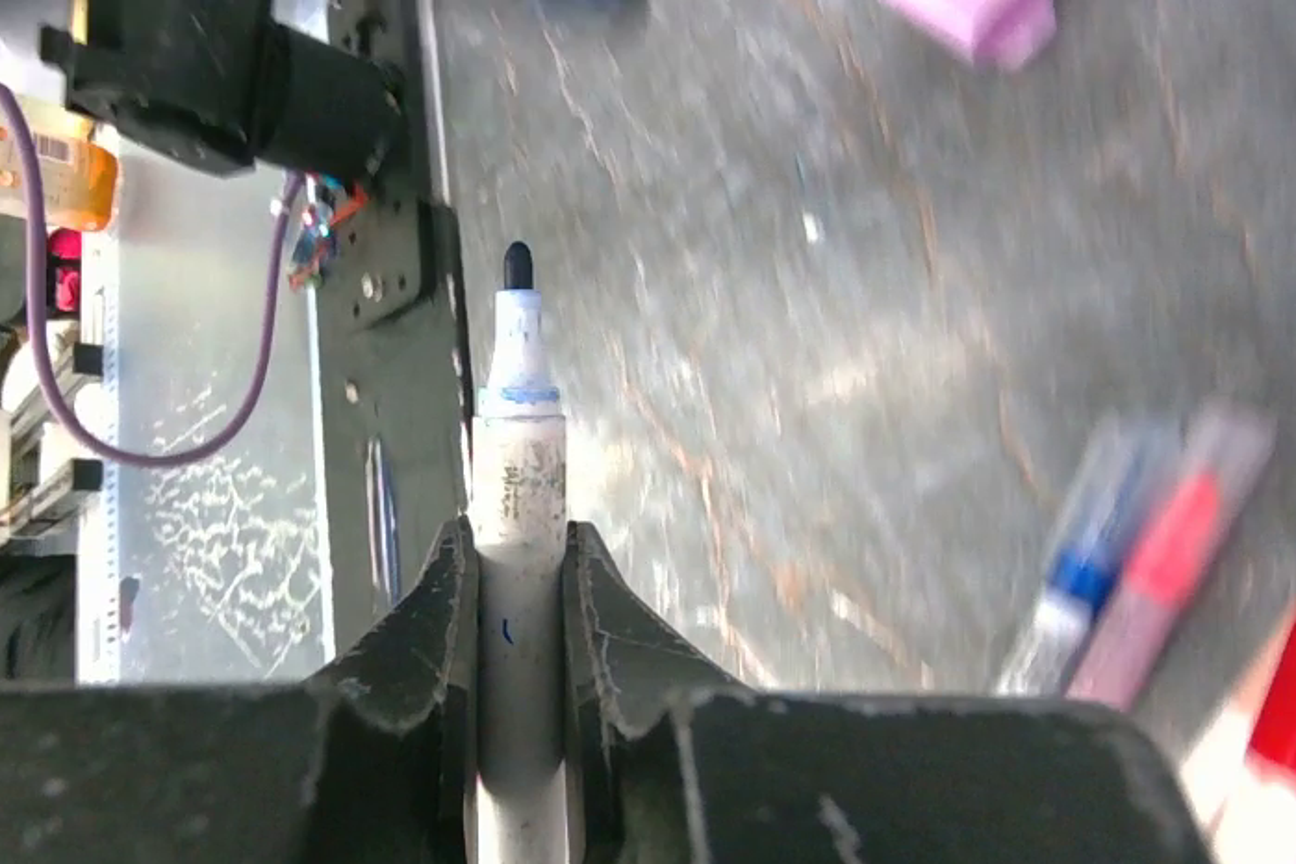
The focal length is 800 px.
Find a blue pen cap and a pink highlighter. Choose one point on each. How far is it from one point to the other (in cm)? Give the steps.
Blue pen cap: pixel (1128, 468), depth ~ 17.4 cm
Pink highlighter: pixel (1226, 449), depth ~ 16.1 cm
Gap in the image plane ~ 1.1 cm
Depth gap = 17.4 - 16.1 = 1.3 cm
Straight-line distance = sqrt(gap in the image plane**2 + depth gap**2) = sqrt(1.1**2 + 1.3**2) = 1.7 cm
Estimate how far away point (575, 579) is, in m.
0.112
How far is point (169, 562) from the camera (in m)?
0.584
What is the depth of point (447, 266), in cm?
36.4
